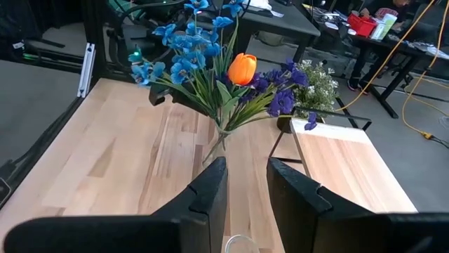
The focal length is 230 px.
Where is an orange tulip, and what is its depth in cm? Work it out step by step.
Position in the image: (242, 67)
Edge pixels: (238, 84), (245, 54)
Apparent size = sqrt((245 - 238)^2 + (84 - 54)^2) = 31 px
Actual size: about 4.0 cm
Distance = focal length * actual size / apparent size = 230 * 4.0 / 31 = 29.7 cm
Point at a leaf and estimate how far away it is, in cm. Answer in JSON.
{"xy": [225, 94], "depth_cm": 35.2}
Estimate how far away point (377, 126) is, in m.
2.551
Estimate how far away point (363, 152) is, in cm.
49.4
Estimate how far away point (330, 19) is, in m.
2.270
